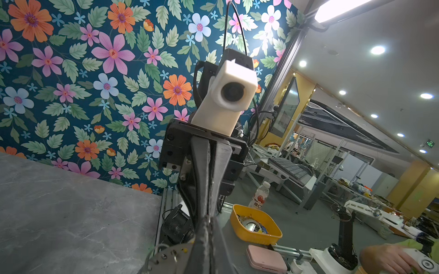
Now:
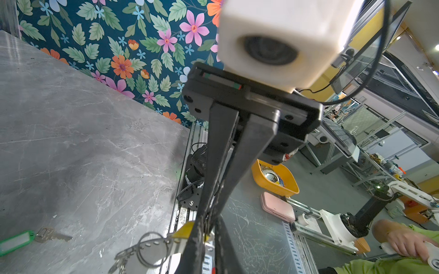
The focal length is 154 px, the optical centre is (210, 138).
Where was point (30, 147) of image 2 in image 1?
out of view
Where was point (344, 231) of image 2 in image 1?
[338, 267]
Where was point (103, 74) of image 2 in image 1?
[65, 160]
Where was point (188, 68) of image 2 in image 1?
[153, 140]
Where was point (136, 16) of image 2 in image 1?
[102, 106]
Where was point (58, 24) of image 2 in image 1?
[21, 123]
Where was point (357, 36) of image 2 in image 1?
[276, 97]
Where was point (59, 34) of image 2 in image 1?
[20, 132]
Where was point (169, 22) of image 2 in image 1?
[132, 107]
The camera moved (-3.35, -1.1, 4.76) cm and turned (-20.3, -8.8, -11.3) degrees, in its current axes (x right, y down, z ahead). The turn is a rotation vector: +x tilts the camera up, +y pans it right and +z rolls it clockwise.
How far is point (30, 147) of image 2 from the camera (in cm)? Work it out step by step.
Match in image 1: out of view, so can't triangulate
Depth ~ 34.8 cm
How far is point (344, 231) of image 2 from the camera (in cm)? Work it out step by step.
Match in image 1: (338, 267)
Lens distortion: small, but non-square pixels can throw off triangulation
Depth ~ 68.9 cm
